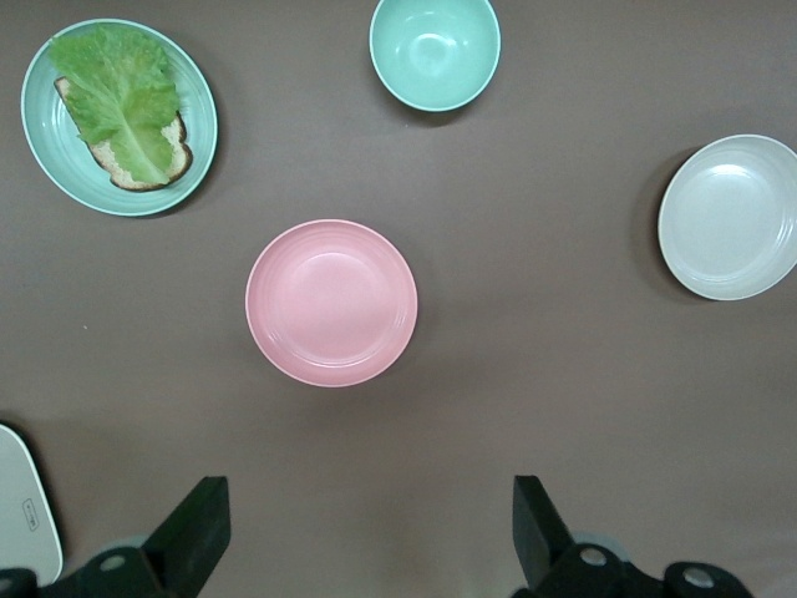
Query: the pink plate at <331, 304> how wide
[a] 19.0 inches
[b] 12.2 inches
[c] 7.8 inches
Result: c
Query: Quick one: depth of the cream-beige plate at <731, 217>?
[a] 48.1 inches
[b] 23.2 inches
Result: b
